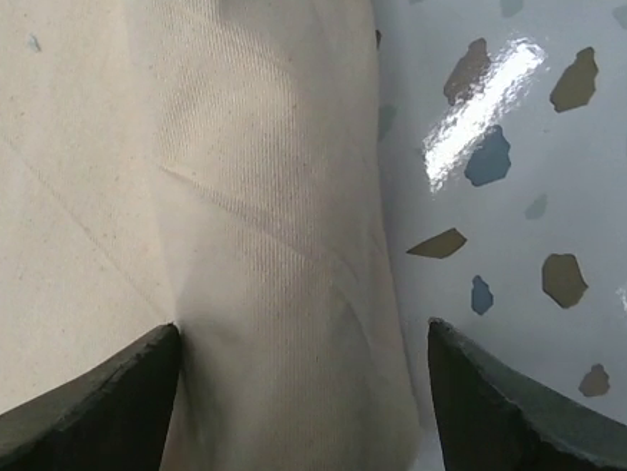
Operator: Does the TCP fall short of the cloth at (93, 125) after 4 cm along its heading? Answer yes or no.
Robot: Yes
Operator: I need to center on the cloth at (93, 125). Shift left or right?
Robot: Left
